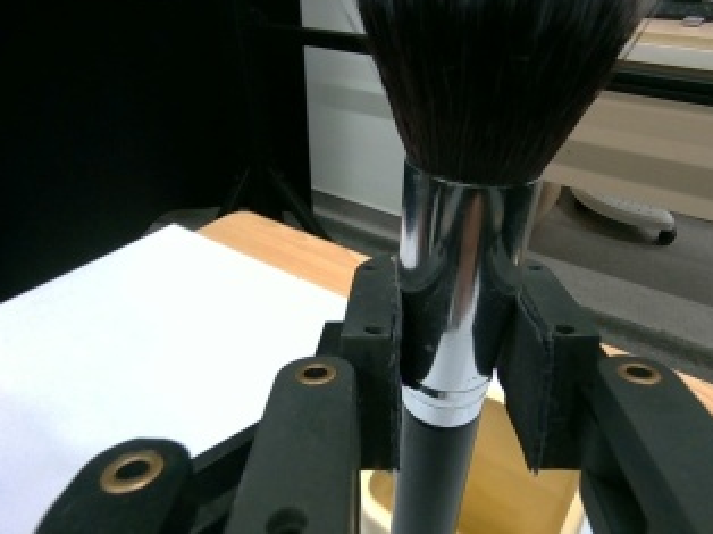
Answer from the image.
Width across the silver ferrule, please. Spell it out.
Two centimetres.
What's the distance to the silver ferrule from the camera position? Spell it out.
Eight centimetres.
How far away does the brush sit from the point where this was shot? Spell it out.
Six centimetres.
